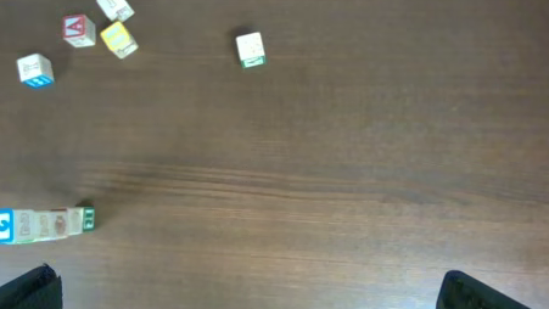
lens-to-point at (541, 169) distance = 0.480 m
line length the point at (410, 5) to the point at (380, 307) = 0.372 m
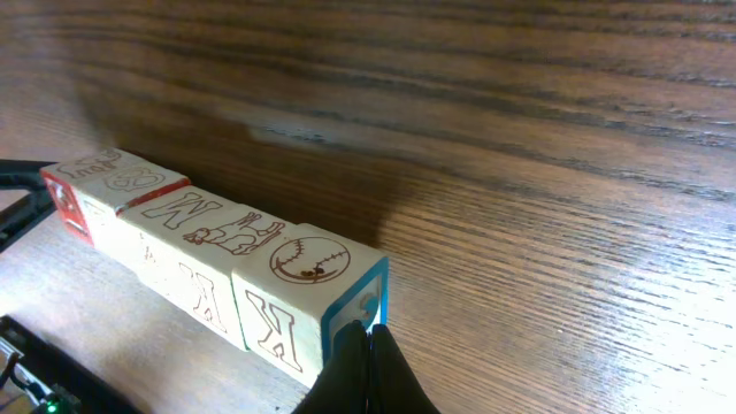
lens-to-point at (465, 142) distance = 0.093 m
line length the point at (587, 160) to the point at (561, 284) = 0.034 m
